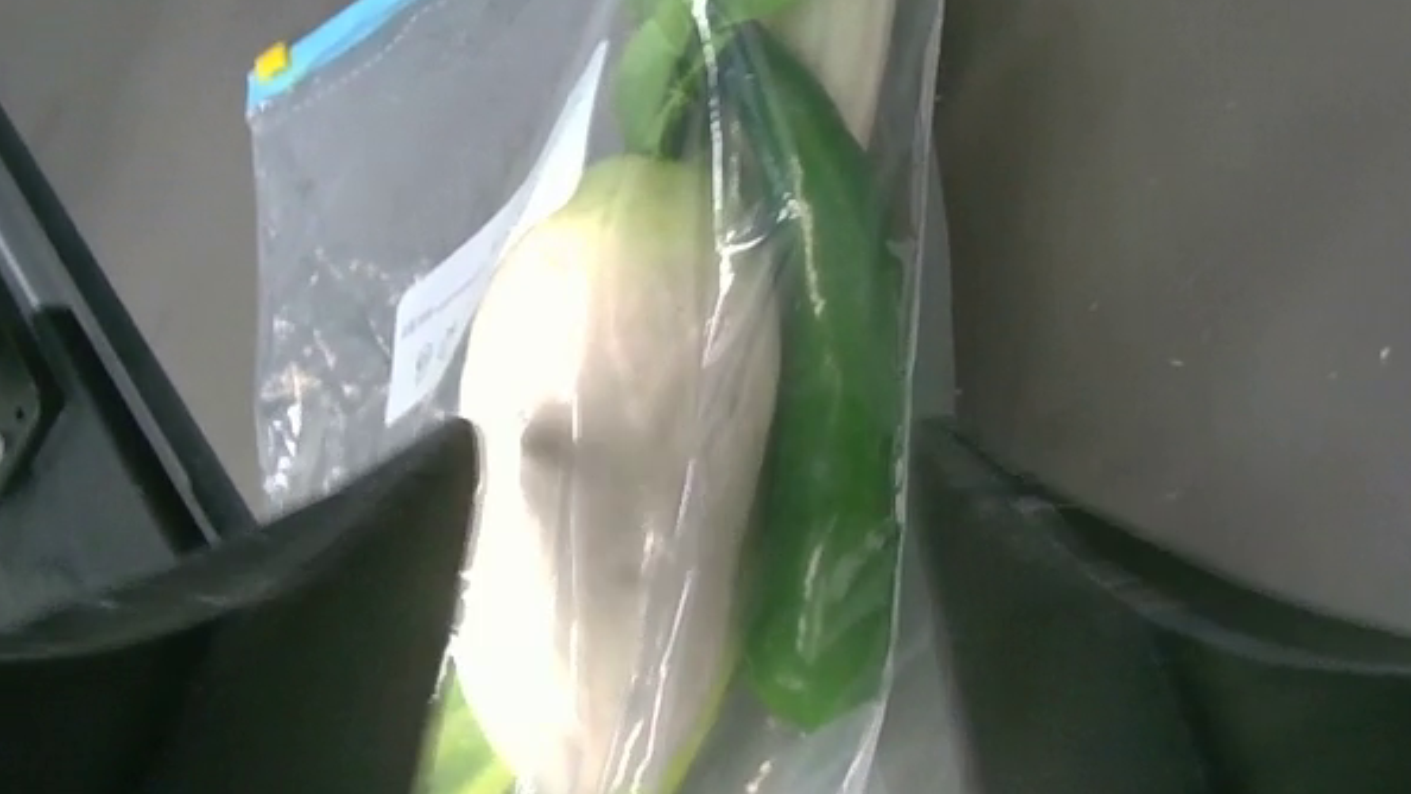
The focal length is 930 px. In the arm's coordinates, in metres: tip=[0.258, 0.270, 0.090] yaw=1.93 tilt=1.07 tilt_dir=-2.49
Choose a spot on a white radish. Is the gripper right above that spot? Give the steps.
White radish: pixel (614, 519)
Where the gripper would land: (700, 438)
Offset right in the picture ≈ -0.013 m
Offset up in the picture ≈ -0.013 m
Picture right, in the arm's axes = (cos(yaw), sin(yaw)) = (cos(1.93), sin(1.93)) = (-0.352, 0.936)
Picture up, in the arm's axes = (-sin(yaw), cos(yaw)) = (-0.936, -0.352)
Move = offset right · picture right + offset up · picture up = -0.013 · (-0.352, 0.936) + (-0.013) · (-0.936, -0.352) = (0.017, -0.008) m
Target = tip + move = (0.258, 0.270) + (0.017, -0.008) = (0.275, 0.262) m
Length of the move = √(0.017² + (-0.008)²) = 0.019 m
Lined up (within 0.02 m)? 0.019 < 0.02, so yes
